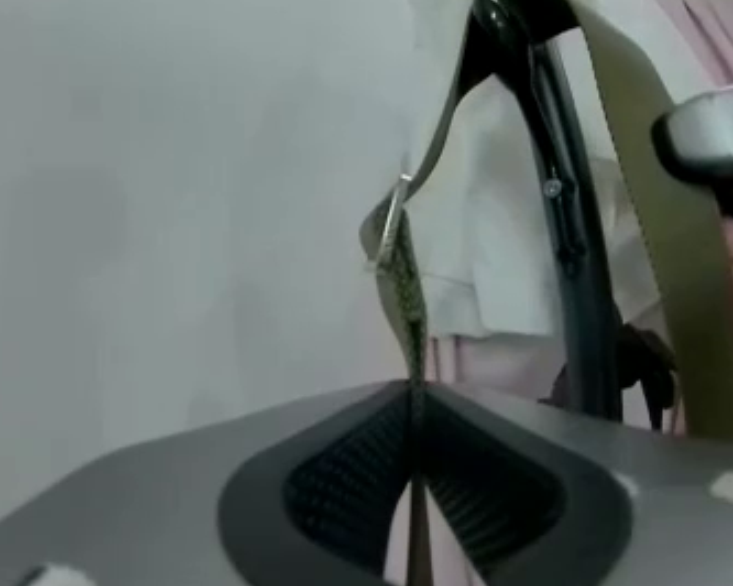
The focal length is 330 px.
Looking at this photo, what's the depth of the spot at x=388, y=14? 13.5 in
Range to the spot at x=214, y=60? 9.2 in
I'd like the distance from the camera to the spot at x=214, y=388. 10.3 in
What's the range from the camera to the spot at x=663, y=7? 5.3 in
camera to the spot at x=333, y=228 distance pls 12.4 in
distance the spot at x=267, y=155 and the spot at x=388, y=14 10.9 in
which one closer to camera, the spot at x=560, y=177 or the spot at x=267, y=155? the spot at x=560, y=177
